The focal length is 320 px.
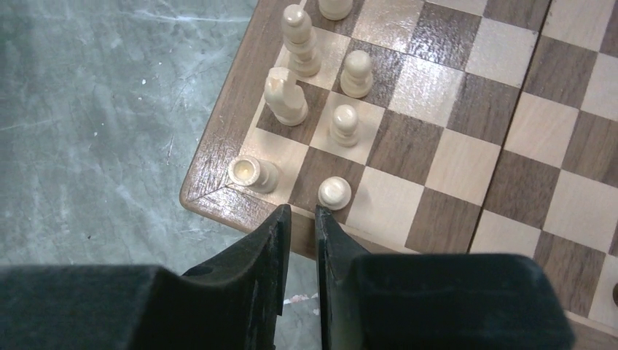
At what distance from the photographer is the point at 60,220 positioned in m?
0.19

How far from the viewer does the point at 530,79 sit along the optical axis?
15.4cm

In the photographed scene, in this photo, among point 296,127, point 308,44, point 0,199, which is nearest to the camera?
point 308,44

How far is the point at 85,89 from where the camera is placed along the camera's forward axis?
0.661 feet

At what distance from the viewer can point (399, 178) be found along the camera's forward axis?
6.06 inches

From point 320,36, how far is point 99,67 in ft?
0.48

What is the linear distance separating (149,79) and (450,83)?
17.7 cm

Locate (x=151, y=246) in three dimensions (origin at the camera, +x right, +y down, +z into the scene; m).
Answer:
(-0.096, 0.043, 0.186)

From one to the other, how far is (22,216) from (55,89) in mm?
83

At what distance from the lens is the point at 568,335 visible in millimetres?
30

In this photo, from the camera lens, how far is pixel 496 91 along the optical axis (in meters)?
0.15

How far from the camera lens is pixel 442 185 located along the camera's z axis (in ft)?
0.50

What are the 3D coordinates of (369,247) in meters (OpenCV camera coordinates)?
(0.026, 0.035, 0.152)

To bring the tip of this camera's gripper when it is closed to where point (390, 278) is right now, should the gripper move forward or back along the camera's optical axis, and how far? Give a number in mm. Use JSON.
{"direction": "back", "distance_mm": 117}

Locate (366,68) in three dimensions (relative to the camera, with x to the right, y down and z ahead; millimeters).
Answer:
(22, -45, 135)

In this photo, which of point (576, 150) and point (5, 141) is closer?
point (576, 150)

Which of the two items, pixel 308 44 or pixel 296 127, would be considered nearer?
pixel 308 44

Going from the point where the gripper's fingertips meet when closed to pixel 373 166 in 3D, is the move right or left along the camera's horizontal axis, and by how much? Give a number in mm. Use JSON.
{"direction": "right", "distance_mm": 35}

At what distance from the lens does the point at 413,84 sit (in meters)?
0.16

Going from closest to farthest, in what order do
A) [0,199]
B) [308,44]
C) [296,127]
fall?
1. [308,44]
2. [296,127]
3. [0,199]

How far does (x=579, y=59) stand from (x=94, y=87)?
275mm

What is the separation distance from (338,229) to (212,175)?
0.08 m

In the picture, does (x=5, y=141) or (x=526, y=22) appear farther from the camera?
(x=5, y=141)

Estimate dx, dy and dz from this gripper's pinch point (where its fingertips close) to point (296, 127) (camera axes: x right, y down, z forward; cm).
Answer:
(-0.3, -4.2, 1.2)

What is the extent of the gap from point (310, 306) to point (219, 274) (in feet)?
0.39

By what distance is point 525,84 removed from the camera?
6.06 inches

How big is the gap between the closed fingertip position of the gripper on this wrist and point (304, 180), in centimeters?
1.8
